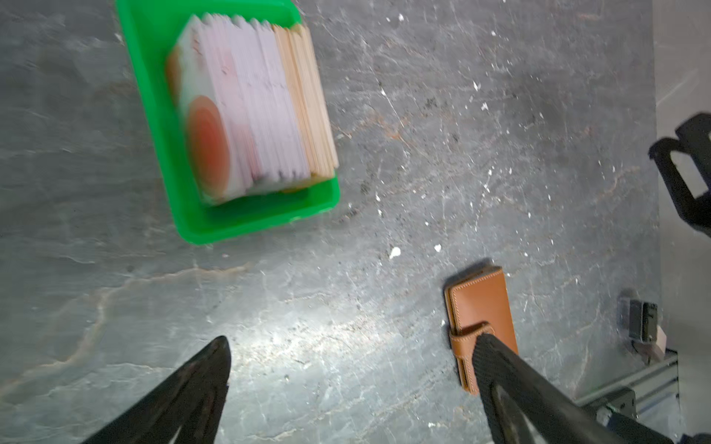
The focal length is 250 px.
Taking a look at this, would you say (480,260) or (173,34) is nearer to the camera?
(173,34)

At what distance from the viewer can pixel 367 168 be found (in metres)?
0.226

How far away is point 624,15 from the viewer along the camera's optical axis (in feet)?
1.508

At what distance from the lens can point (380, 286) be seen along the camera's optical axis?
0.227 m

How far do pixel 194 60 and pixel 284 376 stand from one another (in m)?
0.206

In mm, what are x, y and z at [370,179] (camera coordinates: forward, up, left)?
(227, 26, -14)

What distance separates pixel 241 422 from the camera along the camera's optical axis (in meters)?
0.177

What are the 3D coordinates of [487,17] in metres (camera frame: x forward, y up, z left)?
(0.301, 0.219, -0.162)

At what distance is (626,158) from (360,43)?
0.526 m

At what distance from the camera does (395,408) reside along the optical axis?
22.9cm

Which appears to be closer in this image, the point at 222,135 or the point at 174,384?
the point at 174,384

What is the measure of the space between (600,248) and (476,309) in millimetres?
300

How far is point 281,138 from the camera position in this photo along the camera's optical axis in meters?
0.147

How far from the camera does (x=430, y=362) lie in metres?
0.247

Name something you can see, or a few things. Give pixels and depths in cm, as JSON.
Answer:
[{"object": "credit cards", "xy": [250, 115], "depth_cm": 14.1}]

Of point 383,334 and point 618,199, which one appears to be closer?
point 383,334

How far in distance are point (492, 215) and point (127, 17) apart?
0.338 meters

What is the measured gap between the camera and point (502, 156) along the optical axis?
0.302 m
